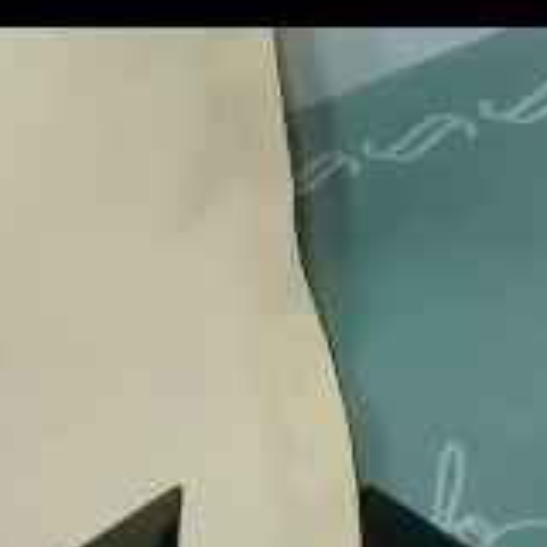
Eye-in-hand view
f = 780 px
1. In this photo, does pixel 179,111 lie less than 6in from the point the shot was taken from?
No.
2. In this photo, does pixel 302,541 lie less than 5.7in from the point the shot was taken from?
No.
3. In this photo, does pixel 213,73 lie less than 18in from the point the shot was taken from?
Yes.
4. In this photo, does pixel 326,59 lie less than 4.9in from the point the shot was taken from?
No.
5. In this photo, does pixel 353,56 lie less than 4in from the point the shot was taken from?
No.
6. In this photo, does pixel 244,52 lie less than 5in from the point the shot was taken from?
No.
